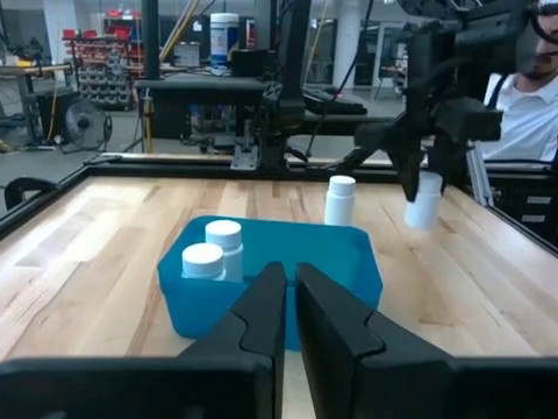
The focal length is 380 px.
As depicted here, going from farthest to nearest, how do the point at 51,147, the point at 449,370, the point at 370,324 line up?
the point at 51,147 > the point at 370,324 > the point at 449,370

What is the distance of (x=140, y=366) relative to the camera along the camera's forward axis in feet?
0.108

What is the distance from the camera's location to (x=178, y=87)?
1.160 m

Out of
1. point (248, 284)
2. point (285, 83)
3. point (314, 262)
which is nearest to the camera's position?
point (248, 284)

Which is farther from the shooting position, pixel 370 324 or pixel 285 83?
pixel 285 83

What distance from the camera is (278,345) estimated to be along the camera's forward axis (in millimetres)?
63

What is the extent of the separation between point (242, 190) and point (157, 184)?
17.0cm

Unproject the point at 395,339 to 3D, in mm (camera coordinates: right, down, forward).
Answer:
(19, 22, 63)

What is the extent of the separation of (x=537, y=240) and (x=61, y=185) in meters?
0.802

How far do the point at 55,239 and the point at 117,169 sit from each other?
300 millimetres

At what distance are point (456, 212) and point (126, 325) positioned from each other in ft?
1.881

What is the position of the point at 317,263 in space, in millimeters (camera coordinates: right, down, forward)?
(43, 61, 430)

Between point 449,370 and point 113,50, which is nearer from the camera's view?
point 449,370

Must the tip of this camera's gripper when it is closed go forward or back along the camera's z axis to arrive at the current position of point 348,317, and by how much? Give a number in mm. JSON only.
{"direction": "back", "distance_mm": 38}

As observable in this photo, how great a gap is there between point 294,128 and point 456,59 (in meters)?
0.345

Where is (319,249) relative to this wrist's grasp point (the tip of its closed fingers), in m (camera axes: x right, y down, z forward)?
(0.041, 0.024, 0.314)

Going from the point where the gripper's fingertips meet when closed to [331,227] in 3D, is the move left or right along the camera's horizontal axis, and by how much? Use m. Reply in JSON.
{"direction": "right", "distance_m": 0.053}

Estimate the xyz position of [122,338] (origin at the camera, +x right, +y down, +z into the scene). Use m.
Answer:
(-0.146, 0.120, 0.341)

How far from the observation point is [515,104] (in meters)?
1.193

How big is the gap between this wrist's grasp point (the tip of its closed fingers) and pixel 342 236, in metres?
0.310

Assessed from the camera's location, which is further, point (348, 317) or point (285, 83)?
point (285, 83)

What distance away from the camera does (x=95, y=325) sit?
1.163 feet

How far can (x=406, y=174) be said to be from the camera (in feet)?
1.623

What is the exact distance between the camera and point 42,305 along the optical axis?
0.375 m

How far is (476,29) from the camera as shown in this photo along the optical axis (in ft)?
1.335

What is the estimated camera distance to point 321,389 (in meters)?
0.077

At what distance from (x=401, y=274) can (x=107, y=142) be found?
3.455 m
